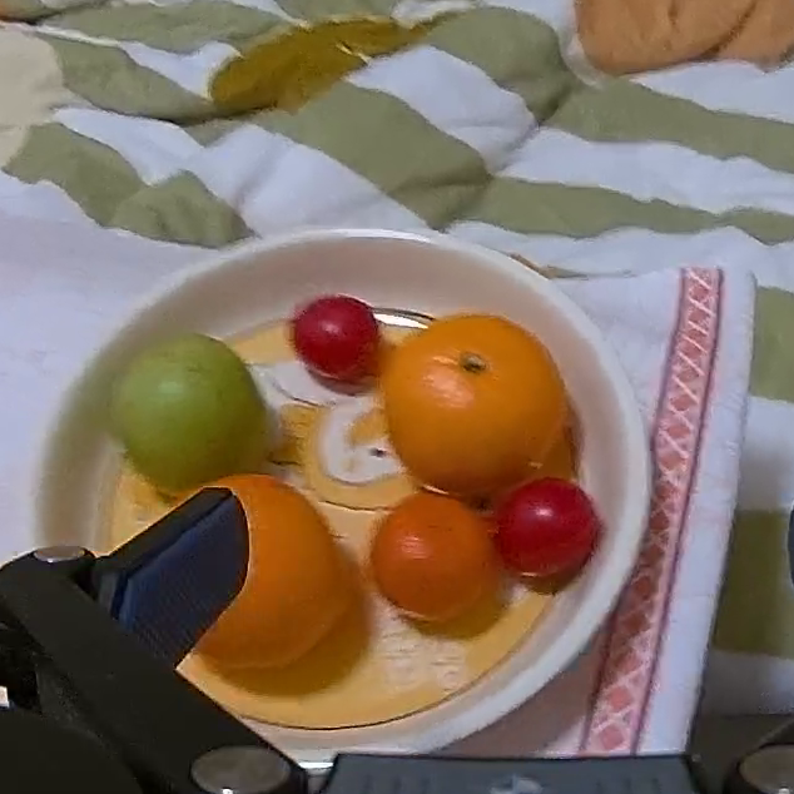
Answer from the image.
Operator: Judging by the image, how wide do you think the small orange near column 474, row 398 is? [centimetres] Leave out the unit.
Robot: 5.5
Operator: How far does the green apple near column 188, row 416 sit from the small orange near column 474, row 398? [centimetres] Leave out the unit.
Robot: 8.9
Operator: How far away does the small orange near column 474, row 398 sit from the point where this was shot? [centimetres] Leave out the unit.
Robot: 27.4
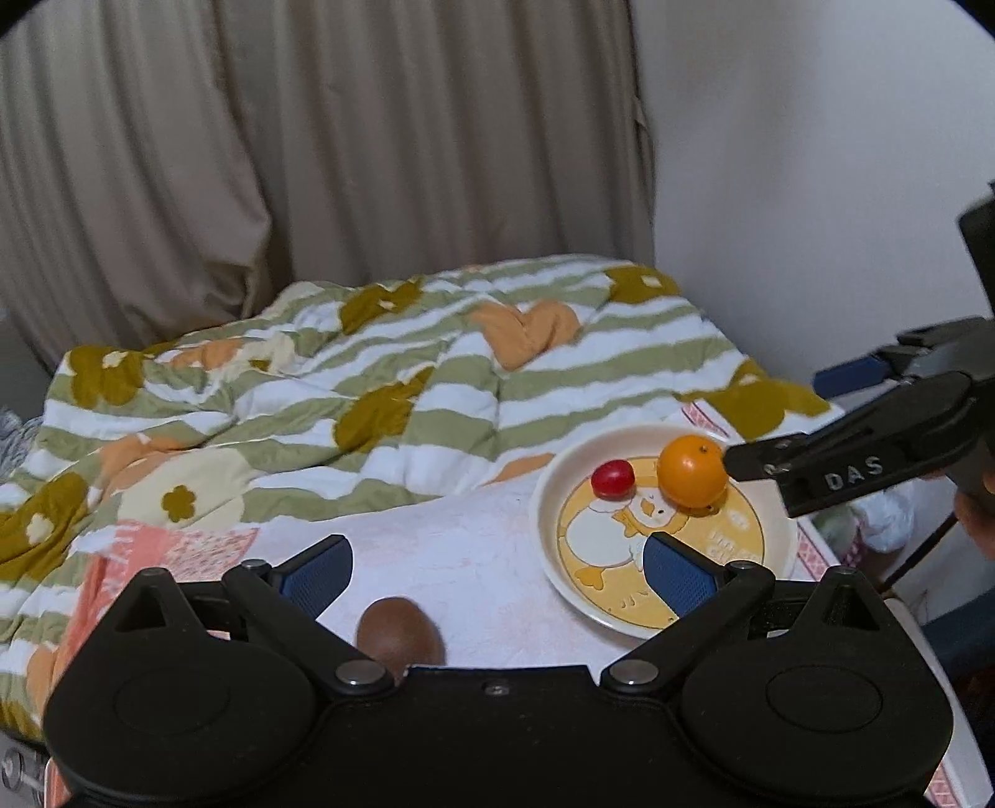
Operator: Judging by the image, how wide do you think the small red tomato near column 613, row 481 is? [centimetres] Leave out the unit.
Robot: 3.5
Operator: How far away does the small red tomato near column 613, row 481 sit from the point where this was shot? [centimetres] Leave out the unit.
Robot: 35.4
